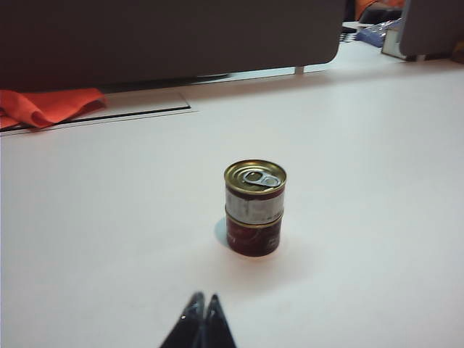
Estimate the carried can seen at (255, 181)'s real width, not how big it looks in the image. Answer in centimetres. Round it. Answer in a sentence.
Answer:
In reality, the carried can seen at (255, 181) is 5 cm wide.
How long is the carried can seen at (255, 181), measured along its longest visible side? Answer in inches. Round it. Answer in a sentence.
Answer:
Based on the photo, the length of the carried can seen at (255, 181) is estimated at 3 in.
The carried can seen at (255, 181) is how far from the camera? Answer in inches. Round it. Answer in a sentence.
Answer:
The z-distance from the camera to the carried can seen at (255, 181) is 11 in.
